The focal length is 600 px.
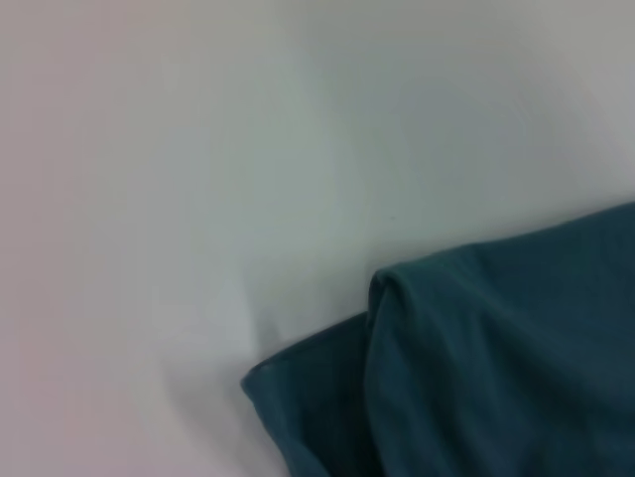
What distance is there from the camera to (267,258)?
22.9cm

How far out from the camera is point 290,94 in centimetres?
26.2

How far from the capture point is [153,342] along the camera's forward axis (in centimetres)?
20.9

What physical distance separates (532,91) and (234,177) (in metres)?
0.151

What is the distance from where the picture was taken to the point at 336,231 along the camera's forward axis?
0.239m

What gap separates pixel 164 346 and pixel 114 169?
2.85 inches

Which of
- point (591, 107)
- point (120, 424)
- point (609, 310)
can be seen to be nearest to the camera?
point (120, 424)

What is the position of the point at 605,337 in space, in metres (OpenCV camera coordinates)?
(0.112, 0.036, 0.232)

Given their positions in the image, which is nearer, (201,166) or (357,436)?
(357,436)

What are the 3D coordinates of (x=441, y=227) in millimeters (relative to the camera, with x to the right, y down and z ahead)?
(54, -6, 249)

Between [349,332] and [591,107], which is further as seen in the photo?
[591,107]

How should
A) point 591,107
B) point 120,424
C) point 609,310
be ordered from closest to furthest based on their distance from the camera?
point 120,424 → point 609,310 → point 591,107

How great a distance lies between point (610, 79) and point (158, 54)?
0.218 meters

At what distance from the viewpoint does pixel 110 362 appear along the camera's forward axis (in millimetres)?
203

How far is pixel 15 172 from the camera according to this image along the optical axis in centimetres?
22.4

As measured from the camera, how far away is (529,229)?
0.256 m

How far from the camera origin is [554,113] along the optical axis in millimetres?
286

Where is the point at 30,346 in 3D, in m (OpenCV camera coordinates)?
(-0.092, 0.034, 0.201)

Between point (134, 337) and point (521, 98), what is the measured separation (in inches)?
8.01

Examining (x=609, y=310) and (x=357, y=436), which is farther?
(x=609, y=310)

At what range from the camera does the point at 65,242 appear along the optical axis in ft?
0.712

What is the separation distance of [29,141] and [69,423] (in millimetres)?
107

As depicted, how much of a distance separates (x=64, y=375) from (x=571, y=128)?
9.40 inches
